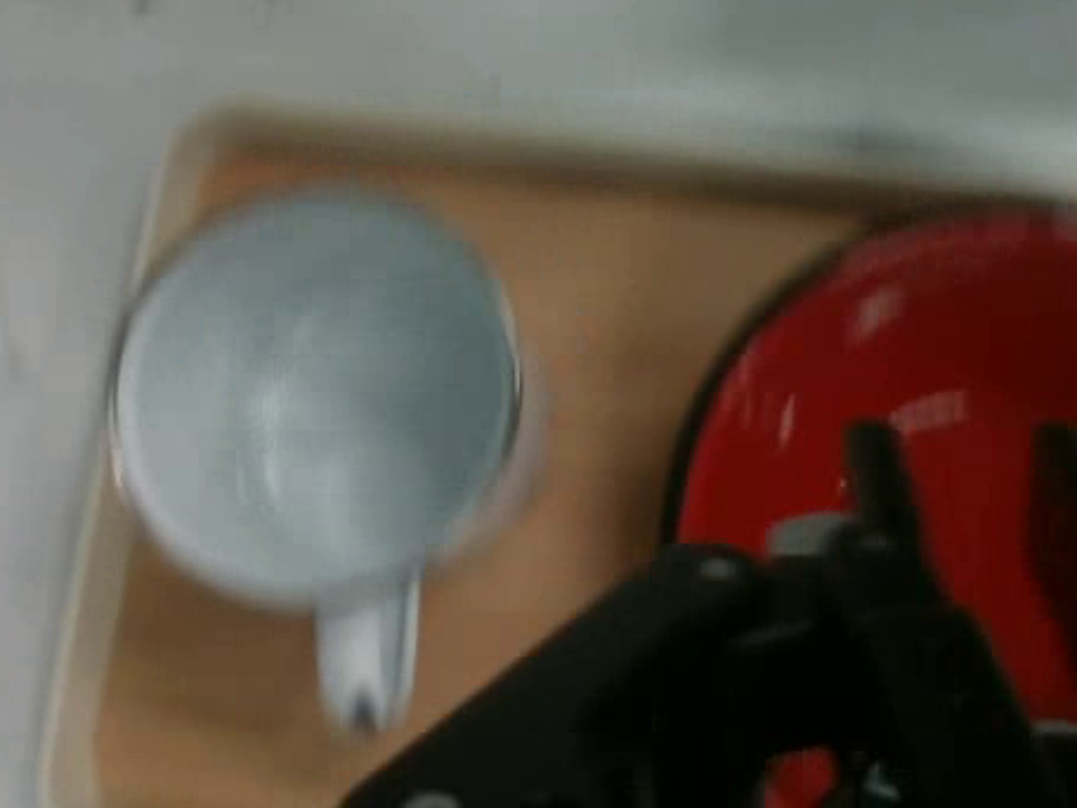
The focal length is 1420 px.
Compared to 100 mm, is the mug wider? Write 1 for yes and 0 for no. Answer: 0
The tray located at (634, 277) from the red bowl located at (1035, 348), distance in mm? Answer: Close to 110 mm.
